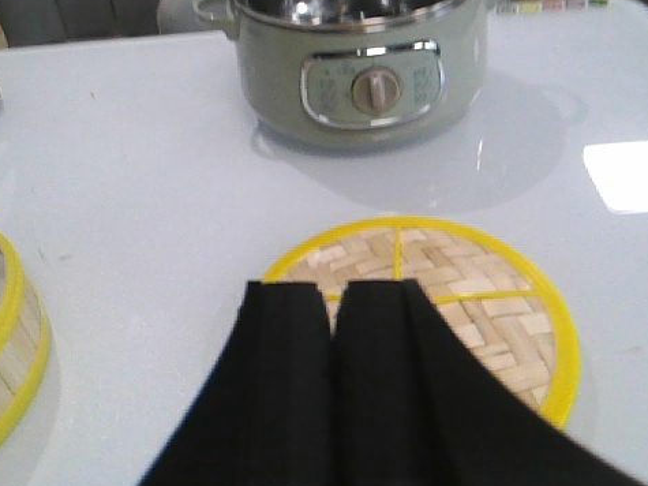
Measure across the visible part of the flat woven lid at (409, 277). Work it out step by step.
Real size ≈ 20.0 cm
Edges: (317, 235), (578, 356)
Apparent size = √((578 - 317)² + (356 - 235)²) = 288 px
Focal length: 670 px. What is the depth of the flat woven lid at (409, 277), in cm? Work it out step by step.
Depth = focal length × real size / apparent size = 670 × 20.0 / 288 = 46.5 cm
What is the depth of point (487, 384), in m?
0.09
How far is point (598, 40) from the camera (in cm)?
76.0
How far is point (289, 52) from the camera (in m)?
0.56
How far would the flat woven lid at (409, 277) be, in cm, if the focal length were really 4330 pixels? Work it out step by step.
Depth = focal length × real size / apparent size = 4330 × 20.0 / 288 = 300.7 cm
